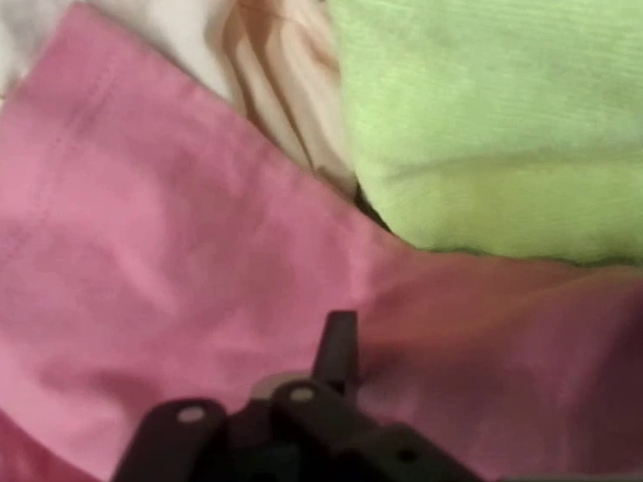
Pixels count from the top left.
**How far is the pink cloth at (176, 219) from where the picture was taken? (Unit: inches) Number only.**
6.9

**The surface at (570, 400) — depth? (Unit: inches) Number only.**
5.3

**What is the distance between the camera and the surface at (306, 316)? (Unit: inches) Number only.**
7.0

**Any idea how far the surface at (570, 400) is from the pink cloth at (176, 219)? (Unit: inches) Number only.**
4.3

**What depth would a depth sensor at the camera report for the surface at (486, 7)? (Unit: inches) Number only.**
4.8

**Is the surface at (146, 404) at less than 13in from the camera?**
yes

